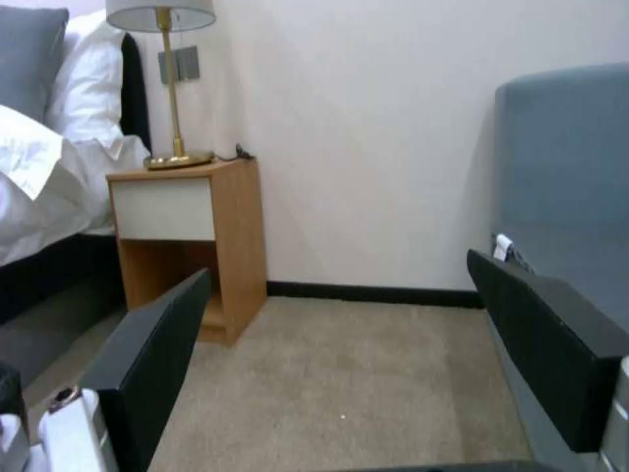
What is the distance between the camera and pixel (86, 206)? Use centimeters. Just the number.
93.9

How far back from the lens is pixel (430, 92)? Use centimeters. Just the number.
103.7

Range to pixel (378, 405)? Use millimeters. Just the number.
788

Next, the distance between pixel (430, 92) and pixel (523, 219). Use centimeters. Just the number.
40.5

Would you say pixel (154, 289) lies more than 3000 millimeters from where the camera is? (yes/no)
No.

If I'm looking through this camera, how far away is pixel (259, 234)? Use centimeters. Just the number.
123.3

